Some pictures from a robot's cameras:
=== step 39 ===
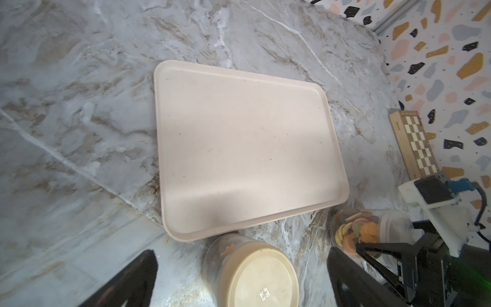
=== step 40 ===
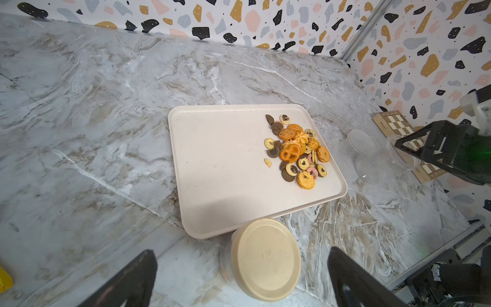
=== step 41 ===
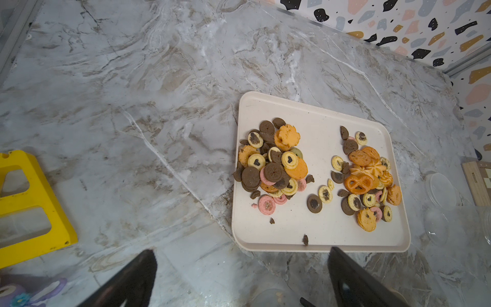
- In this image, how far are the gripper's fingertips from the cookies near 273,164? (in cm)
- 19.6 cm
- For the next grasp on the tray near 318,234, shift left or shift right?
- right
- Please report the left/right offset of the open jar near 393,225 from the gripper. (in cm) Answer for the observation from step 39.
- 23.3 cm to the right
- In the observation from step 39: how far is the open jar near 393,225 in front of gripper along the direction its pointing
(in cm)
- 13.0 cm
